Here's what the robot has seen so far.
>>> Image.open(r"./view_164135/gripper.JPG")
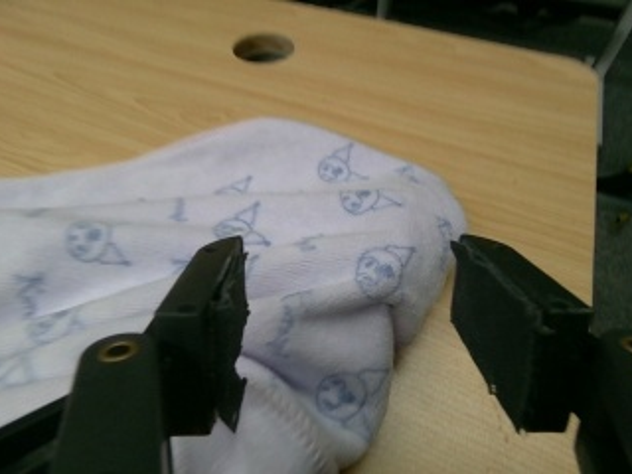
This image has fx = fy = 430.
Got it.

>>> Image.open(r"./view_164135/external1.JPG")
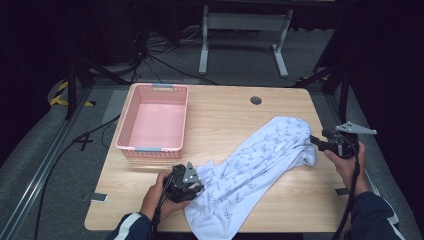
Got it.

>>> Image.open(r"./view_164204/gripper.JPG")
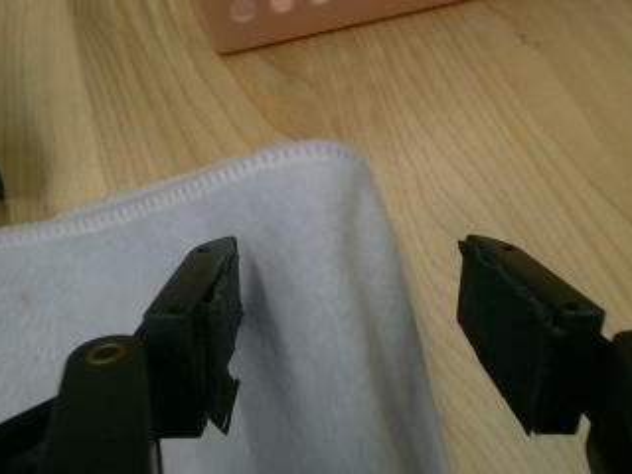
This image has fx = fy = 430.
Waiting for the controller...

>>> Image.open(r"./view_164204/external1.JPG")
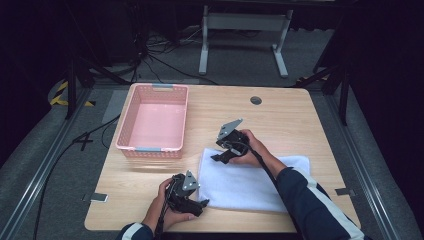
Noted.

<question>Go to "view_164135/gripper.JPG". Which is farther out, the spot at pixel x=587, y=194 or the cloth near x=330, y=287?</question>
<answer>The spot at pixel x=587, y=194</answer>
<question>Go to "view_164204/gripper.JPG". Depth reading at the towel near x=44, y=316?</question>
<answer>Around 0.106 meters</answer>
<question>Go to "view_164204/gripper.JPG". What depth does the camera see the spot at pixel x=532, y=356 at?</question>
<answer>Around 0.070 meters</answer>
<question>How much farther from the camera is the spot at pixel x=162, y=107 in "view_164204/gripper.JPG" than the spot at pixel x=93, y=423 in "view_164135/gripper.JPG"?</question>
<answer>0.116 meters</answer>
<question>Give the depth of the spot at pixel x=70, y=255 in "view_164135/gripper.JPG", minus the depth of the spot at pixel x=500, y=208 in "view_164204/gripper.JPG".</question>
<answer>0.032 meters</answer>
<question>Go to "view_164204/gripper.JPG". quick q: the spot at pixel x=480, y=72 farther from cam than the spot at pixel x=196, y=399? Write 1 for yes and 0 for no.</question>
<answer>1</answer>
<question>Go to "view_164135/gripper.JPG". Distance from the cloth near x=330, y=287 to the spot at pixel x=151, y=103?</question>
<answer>Around 0.212 meters</answer>
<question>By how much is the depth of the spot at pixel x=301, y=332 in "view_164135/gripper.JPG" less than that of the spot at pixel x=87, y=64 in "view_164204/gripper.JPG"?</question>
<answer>0.027 meters</answer>
